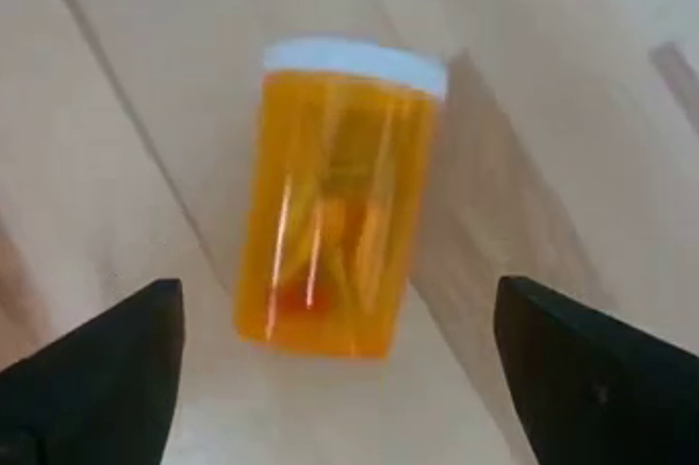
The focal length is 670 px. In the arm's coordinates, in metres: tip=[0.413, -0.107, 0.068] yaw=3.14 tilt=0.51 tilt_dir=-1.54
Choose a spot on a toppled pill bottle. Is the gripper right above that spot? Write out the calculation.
Toppled pill bottle: pixel (339, 201)
Going straight down, the gripper lands at: (333, 306)
Gap right in the image: about 0.002 m
Gap up in the image: about 0.024 m
Image right, in the arm's axes = (cos(yaw), sin(yaw)) = (cos(3.14), sin(3.14)) = (-1.000, 0.002)
Image up, in the arm's axes = (-sin(yaw), cos(yaw)) = (-0.002, -1.000)
Move = gap right * image right + gap up * image up = 0.002 * (-1.000, 0.002) + 0.024 * (-0.002, -1.000) = (-0.002, -0.024) m
Goal = tip + move = (0.413, -0.107) + (-0.002, -0.024) = (0.411, -0.131) m
Length of the move = sqrt((-0.002)^2 + (-0.024)^2) = 0.024 m
Lined up (within 0.02 m)? 0.024 >= 0.02, so no
